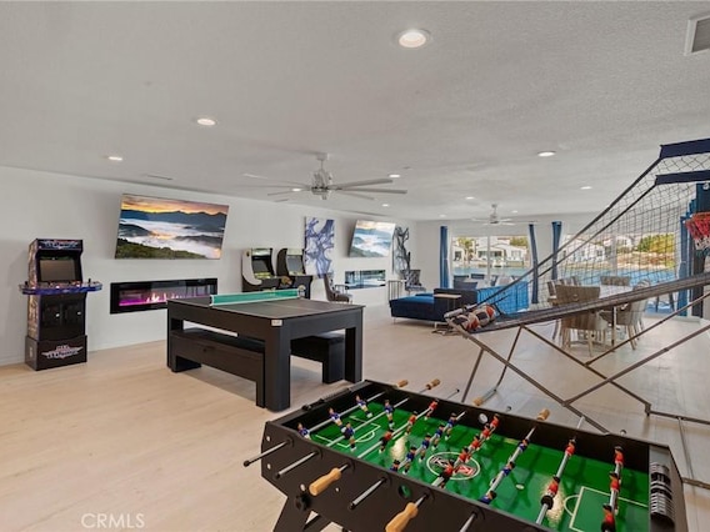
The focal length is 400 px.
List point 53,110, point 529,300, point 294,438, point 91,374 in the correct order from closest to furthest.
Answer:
1. point 294,438
2. point 53,110
3. point 91,374
4. point 529,300

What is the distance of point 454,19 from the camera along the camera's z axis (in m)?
1.82

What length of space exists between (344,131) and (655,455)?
3.05 m

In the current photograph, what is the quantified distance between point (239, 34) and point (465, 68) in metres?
1.26

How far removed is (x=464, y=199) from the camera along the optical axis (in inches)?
304

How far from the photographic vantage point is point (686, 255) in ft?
14.7

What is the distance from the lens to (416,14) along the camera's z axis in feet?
5.84

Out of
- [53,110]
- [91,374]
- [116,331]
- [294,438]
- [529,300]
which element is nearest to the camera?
[294,438]

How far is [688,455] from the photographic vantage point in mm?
2761

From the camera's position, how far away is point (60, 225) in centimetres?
544

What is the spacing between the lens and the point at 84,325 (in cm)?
511

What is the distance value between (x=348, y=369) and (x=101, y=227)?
4.26m

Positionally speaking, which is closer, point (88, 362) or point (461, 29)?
point (461, 29)

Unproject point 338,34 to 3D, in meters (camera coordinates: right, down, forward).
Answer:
(-0.08, -1.14, 1.95)

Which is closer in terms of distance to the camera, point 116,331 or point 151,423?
point 151,423

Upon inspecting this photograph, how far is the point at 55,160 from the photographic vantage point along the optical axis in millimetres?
4638

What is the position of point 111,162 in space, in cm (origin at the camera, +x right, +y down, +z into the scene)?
(-289, -123, 475)

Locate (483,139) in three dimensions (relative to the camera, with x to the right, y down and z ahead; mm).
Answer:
(1198, -1183, 3701)

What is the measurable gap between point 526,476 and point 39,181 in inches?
252

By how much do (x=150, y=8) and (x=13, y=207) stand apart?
15.6 ft

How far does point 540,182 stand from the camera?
594 cm

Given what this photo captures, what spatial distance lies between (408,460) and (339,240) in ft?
28.8

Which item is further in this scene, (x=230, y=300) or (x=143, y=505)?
(x=230, y=300)
